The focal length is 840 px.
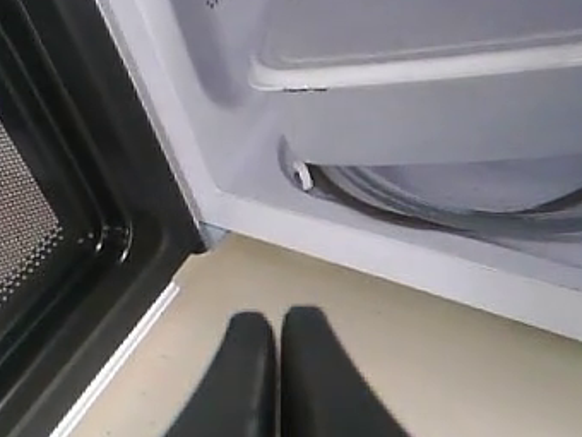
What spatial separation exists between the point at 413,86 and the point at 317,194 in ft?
0.267

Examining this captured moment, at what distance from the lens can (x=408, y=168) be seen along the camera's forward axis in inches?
16.55

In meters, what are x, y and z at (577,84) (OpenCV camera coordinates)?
(0.121, -0.057, 0.356)

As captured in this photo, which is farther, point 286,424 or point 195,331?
point 195,331

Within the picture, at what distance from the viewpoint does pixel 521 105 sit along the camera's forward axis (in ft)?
1.215

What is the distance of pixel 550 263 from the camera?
365 mm

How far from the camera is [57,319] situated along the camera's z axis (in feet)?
1.296

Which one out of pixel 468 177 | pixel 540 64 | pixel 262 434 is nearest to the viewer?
pixel 262 434

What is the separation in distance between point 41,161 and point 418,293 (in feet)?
0.638

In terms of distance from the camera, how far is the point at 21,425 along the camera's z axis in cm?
38.1

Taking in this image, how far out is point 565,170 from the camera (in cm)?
39.4

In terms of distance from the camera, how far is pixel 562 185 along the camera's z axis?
0.389 meters

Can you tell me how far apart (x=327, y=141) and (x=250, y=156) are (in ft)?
0.198

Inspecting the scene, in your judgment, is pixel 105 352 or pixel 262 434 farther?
pixel 105 352

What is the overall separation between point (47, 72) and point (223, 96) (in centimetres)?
10.7

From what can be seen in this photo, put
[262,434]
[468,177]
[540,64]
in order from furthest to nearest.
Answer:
[468,177], [540,64], [262,434]

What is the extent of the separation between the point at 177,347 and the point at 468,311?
0.148m

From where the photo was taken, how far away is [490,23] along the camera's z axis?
0.375 metres

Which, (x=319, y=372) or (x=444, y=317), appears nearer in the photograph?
(x=319, y=372)

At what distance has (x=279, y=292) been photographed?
17.83 inches

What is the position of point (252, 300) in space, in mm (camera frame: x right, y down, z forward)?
(-21, 43, 453)

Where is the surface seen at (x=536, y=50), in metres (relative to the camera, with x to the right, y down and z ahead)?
(0.103, -0.070, 0.352)
